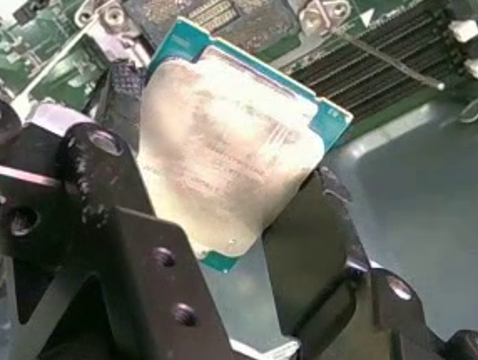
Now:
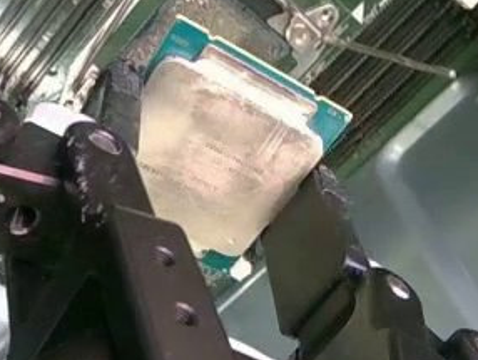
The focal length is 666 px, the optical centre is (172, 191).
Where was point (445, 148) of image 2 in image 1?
[403, 158]
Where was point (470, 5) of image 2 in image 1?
[463, 39]
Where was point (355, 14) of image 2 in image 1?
[363, 17]
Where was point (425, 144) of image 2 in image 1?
[385, 152]
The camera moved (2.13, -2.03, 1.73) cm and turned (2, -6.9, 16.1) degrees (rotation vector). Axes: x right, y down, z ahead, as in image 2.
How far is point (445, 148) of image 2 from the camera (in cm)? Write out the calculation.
In image 1: (403, 158)
Lens distortion: small
Without the rotation = (403, 158) rotated by (-2, 6.9, -16.1) degrees = (479, 103)
Parallax in y = 103 - 148 = -45 px
Pixels from centre = 103 - 191 = -88 px
Depth = (focal length * move down - pixels from centre * move ahead) / parallax = (666 * (-2.03) - (-88) * 1.73) / (-45) = (-1351.98 - (-152.24)) / (-45) = -1199.74 / (-45) = 26.7 cm
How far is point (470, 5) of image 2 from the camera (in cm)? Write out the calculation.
In image 1: (463, 39)
Lens distortion: small
Without the rotation = (463, 39) rotated by (-2, 6.9, -16.1) degrees = (505, -35)
Parallax in y = -35 - 5 = -40 px
Pixels from centre = -35 - 191 = -226 px
Depth = (focal length * move down - pixels from centre * move ahead) / parallax = (666 * (-2.03) - (-226) * 1.73) / (-40) = (-1351.98 - (-390.98)) / (-40) = -961 / (-40) = 24.0 cm
